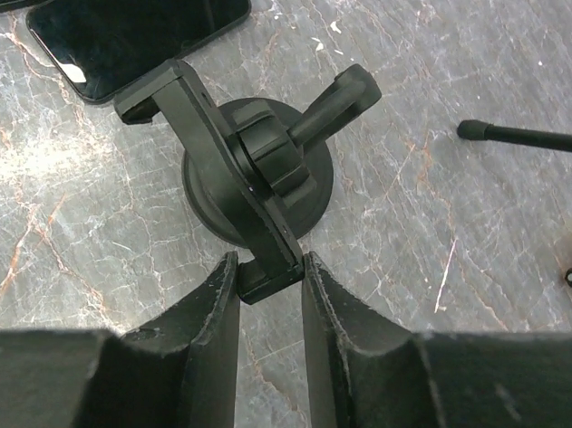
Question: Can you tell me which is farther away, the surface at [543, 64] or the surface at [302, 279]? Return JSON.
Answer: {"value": "surface at [543, 64]"}

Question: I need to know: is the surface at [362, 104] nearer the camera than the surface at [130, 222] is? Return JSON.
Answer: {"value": true}

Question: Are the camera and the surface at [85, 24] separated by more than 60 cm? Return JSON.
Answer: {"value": false}

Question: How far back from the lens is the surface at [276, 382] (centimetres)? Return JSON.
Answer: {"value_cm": 27.9}

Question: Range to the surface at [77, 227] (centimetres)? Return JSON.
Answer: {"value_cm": 25.1}

